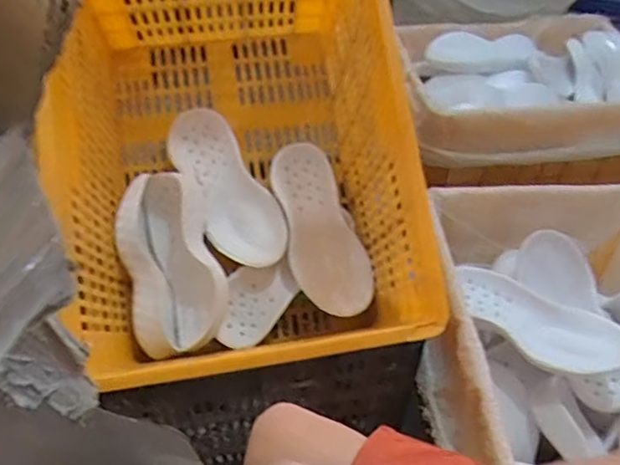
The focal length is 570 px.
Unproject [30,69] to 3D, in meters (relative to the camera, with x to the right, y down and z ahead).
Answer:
(-0.131, -0.076, 0.269)

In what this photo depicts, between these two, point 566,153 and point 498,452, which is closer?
point 498,452

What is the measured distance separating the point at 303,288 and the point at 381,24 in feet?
1.557

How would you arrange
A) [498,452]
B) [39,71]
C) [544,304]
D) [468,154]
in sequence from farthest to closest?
1. [468,154]
2. [544,304]
3. [498,452]
4. [39,71]

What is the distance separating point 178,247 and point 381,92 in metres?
0.445

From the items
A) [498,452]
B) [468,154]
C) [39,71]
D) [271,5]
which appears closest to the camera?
[39,71]

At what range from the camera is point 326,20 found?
111.2 cm

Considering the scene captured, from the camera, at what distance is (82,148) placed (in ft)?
2.820

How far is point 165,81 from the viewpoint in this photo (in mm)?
1173

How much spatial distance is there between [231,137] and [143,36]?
276 millimetres

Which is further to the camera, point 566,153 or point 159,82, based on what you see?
point 566,153

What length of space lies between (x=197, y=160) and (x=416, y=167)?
50.5cm

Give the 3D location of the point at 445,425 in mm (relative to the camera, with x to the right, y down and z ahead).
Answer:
(212, 301, 885)

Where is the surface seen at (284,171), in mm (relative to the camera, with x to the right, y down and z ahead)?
(-50, -118, 1094)

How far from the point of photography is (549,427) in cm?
94.6

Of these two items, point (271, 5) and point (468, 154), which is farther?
point (468, 154)

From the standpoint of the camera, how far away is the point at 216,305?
103.6cm

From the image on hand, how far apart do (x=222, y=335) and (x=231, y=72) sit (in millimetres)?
544

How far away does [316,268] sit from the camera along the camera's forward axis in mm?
1037

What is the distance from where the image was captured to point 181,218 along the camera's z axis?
1.004 metres

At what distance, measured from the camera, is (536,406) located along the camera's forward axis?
3.096 ft

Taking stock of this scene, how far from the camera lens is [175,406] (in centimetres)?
90.2

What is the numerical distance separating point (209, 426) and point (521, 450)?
1.750 ft
